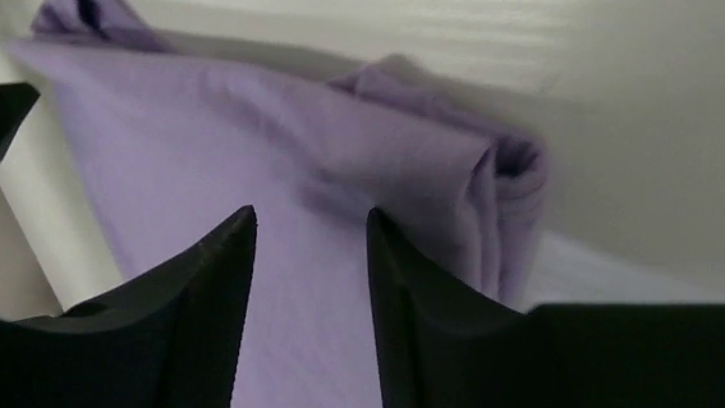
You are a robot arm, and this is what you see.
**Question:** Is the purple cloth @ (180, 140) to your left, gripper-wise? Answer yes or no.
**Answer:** yes

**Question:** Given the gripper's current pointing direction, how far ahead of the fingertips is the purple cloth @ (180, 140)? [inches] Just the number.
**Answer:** 2.2

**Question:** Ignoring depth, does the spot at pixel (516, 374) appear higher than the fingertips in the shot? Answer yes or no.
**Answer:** no

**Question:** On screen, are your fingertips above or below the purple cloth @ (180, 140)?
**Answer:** below

